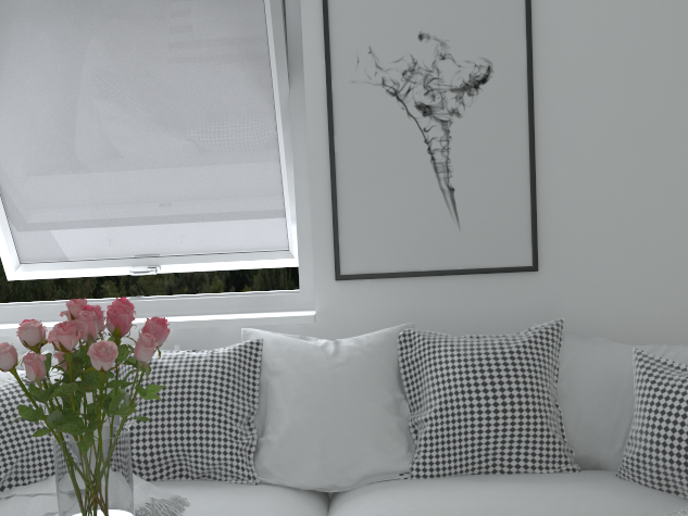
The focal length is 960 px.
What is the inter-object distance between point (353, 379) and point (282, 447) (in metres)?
0.31

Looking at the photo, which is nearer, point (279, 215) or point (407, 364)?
point (407, 364)

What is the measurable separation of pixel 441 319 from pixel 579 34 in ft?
3.61

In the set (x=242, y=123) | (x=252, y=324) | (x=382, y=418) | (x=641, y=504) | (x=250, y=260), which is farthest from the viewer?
(x=250, y=260)

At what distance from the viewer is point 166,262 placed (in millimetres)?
4044

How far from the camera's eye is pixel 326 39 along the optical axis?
11.4 feet

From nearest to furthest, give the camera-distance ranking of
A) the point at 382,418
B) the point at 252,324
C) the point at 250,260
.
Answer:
the point at 382,418, the point at 252,324, the point at 250,260

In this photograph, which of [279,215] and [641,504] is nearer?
[641,504]

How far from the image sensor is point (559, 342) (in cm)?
311

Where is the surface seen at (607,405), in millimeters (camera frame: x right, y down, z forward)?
(799, 452, 2977)

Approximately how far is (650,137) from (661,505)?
1.40m

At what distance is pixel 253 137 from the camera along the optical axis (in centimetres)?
377

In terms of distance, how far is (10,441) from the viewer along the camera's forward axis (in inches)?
111

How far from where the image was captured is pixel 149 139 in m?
3.77

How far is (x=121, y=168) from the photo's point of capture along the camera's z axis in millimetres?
3836

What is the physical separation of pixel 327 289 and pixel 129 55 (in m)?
1.14

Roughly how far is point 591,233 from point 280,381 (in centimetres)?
125

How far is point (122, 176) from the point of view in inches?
152

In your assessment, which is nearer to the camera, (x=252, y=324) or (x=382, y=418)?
(x=382, y=418)

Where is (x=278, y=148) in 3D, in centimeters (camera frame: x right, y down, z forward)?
(-26, -43, 379)

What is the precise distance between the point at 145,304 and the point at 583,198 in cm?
166

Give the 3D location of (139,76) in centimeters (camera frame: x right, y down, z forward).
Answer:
(-77, -68, 363)

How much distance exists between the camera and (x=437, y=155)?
11.4 feet
